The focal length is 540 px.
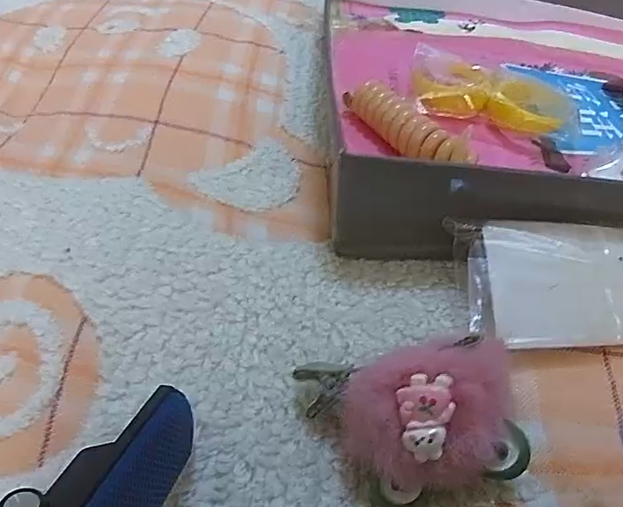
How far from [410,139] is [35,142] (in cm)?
15.6

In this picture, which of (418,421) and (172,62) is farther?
(172,62)

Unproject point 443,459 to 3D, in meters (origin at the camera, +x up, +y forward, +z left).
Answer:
(-0.042, 0.102, -0.026)

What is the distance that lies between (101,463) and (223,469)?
0.130 ft

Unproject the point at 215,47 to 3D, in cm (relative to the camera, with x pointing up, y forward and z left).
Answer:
(10.5, 26.4, 5.3)

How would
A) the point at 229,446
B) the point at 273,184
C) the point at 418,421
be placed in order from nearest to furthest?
the point at 418,421
the point at 229,446
the point at 273,184

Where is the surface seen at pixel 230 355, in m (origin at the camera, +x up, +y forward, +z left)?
(-0.027, 0.141, 0.022)

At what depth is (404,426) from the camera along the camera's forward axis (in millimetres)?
103

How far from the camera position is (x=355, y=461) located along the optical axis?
0.369 feet

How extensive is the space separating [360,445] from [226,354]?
1.90 inches

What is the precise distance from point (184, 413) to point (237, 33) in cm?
22.3

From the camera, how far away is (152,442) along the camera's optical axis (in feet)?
0.322

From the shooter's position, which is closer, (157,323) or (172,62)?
(157,323)

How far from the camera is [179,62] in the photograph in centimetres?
25.2

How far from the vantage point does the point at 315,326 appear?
14.9cm

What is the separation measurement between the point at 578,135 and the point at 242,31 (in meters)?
0.185

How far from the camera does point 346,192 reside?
0.154m

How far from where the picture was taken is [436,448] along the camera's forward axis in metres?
0.101

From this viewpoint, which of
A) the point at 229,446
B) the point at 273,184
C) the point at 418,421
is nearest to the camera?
the point at 418,421

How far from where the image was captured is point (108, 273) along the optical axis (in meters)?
0.157

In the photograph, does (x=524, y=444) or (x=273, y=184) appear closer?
(x=524, y=444)

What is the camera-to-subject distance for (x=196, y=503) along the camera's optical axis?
112 millimetres

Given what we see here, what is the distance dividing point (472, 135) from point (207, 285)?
0.133 metres
